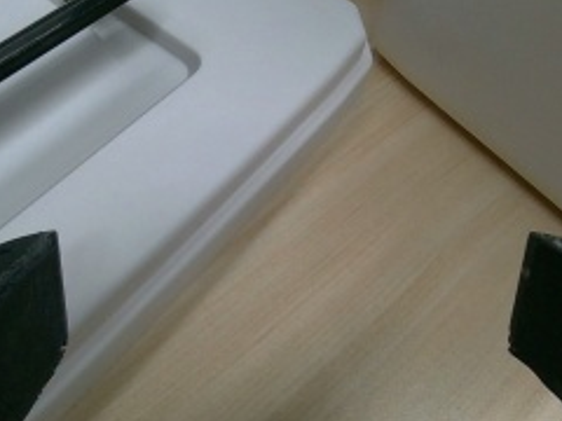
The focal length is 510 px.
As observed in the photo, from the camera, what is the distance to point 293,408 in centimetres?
13.9

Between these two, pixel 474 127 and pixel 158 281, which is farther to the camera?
pixel 474 127

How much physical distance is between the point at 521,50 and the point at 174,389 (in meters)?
0.145

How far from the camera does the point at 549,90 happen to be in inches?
6.43

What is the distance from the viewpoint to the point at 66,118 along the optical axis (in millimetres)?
151

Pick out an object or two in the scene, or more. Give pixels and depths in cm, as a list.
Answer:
- lid (240,45): 16.9 cm

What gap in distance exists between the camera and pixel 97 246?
125 millimetres

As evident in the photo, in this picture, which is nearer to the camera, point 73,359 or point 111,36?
point 73,359

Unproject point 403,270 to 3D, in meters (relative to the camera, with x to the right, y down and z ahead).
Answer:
(0.039, 0.019, 0.167)

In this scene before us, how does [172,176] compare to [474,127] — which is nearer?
[172,176]

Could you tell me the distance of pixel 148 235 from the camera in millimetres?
129

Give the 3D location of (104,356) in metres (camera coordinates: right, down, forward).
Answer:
(-0.045, 0.037, 0.126)

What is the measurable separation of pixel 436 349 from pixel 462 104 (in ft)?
0.294

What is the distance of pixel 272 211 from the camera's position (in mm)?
167

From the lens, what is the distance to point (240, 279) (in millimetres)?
155

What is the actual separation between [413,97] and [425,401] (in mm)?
115

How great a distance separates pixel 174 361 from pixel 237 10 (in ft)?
0.391

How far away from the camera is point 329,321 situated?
0.153 metres
